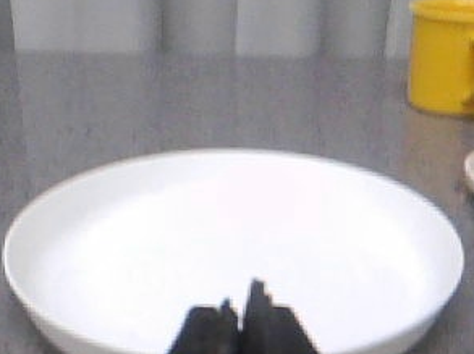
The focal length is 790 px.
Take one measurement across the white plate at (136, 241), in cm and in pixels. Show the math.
Real size ≈ 17.4 cm
Opposite edges: (5, 268), (461, 261)
Apparent size = √((461 − 5)² + (268 − 261)²) = 456 px
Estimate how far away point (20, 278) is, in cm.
29.9
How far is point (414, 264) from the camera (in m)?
0.333
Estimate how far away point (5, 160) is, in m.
0.464
